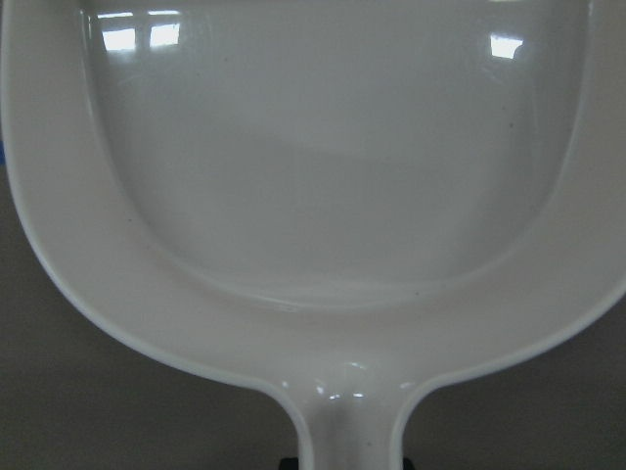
| shallower of point (x=368, y=298) and point (x=104, y=245) | point (x=104, y=245) |
| distance camera to point (x=616, y=389) | 0.21 meters |
| distance from camera to point (x=284, y=424) | 0.20 meters |
| range to point (x=290, y=240) | 0.19 meters |
| 3D distance between point (x=434, y=295) and point (x=284, y=424) | 0.09 meters |
